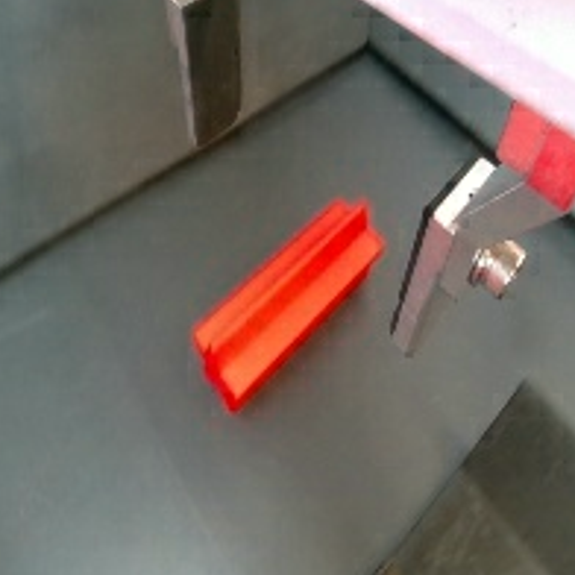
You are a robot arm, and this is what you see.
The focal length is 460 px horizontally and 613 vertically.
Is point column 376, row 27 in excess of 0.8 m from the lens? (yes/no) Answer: no
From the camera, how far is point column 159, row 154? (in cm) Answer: ~28.1 cm
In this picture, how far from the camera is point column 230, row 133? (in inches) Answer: ~12.3 in
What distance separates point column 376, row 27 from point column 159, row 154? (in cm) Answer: ~18.5 cm
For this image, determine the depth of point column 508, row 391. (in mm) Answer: ~233 mm
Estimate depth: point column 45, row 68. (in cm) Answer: ~24.6 cm
